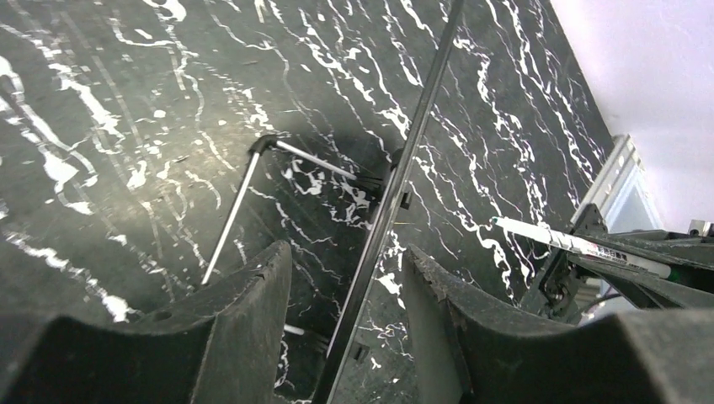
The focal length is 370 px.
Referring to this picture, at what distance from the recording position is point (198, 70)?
0.308 metres

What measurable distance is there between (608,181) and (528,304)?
1.013 ft

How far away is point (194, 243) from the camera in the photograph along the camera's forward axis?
0.300 m

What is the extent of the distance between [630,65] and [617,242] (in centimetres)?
52.9

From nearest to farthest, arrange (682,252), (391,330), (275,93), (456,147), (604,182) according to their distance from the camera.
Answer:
(682,252), (275,93), (391,330), (456,147), (604,182)

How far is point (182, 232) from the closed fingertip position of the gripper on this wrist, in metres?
0.199

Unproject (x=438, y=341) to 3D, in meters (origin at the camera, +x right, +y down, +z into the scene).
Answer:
(0.020, 0.031, 0.084)

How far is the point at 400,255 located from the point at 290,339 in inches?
5.79

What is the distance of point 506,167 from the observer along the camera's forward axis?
50.6cm

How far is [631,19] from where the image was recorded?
0.553 meters

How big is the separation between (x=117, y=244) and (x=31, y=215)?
55 mm

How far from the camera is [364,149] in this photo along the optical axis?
0.388 meters

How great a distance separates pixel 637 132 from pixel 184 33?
30.25 inches

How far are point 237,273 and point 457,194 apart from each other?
1.280 ft

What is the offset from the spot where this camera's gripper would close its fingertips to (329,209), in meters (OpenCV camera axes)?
(-0.018, -0.013, 0.215)

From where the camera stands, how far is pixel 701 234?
252 mm

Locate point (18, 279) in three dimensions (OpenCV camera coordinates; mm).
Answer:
(-225, 50, 243)

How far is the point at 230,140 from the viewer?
319 millimetres

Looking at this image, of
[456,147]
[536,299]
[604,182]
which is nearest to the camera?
[456,147]

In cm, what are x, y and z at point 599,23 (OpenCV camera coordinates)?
(40.4, -29.4, 58.1)

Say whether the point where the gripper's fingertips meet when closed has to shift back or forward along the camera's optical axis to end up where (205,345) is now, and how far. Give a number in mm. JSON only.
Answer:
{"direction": "back", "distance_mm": 91}

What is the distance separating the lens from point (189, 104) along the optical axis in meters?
0.303

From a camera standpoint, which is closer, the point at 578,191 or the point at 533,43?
the point at 533,43

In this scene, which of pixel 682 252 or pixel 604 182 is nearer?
pixel 682 252

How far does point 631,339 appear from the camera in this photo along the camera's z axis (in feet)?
0.105

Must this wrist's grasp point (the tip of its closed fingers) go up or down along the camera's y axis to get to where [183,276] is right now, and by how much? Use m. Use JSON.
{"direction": "down", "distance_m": 0.040}

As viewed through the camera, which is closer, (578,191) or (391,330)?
(391,330)
